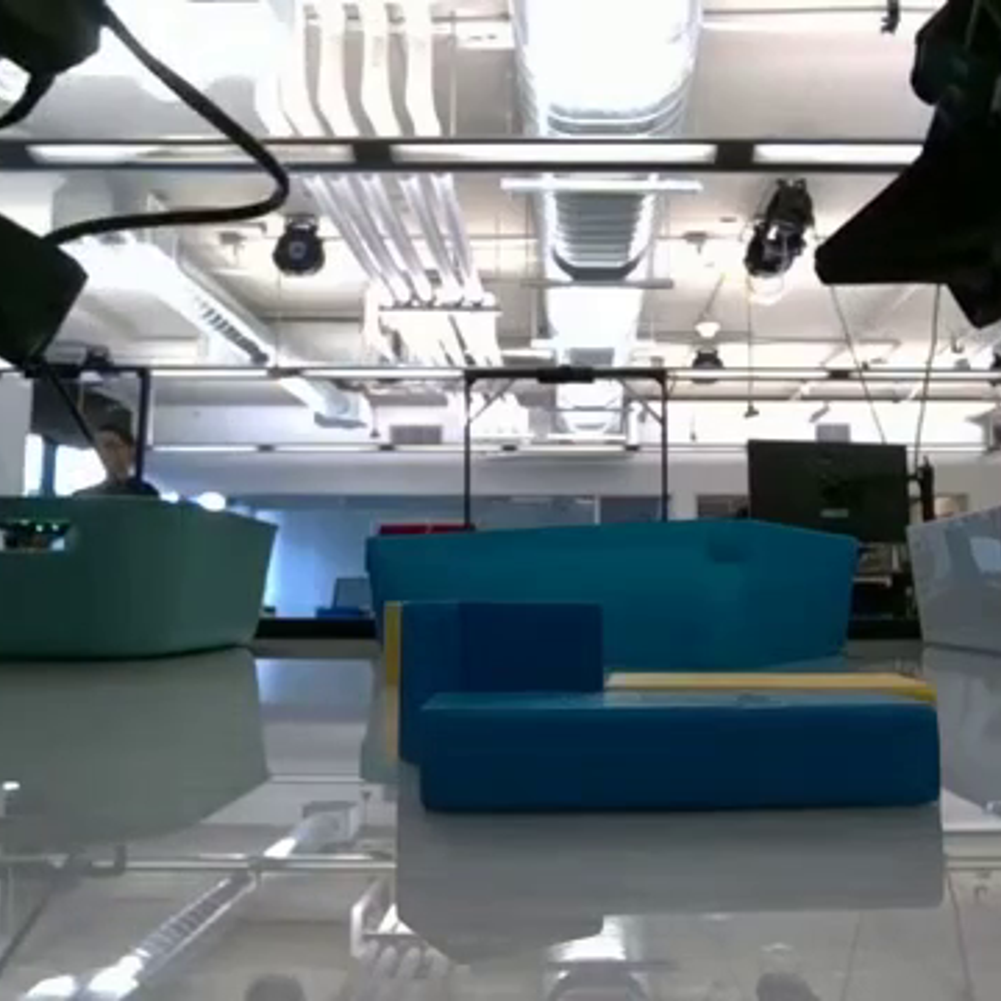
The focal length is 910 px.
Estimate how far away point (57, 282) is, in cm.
32.8
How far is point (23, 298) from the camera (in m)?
0.319
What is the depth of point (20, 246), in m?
0.322
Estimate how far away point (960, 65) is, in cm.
40.4
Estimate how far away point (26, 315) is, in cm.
32.7
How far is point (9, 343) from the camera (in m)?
0.348
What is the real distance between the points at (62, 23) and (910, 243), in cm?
32.0
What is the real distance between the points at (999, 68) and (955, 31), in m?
0.029
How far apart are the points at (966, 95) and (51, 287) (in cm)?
39.3
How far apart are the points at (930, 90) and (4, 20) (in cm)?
38.1
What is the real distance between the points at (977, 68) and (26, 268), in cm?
39.2
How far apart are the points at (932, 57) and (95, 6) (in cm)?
34.3
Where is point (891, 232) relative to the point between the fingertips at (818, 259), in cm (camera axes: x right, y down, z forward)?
2.5, -0.6, -2.1
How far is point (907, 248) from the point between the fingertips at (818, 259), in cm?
3.8
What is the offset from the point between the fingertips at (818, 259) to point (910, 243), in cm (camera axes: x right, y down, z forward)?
3.3, -0.1, -2.3
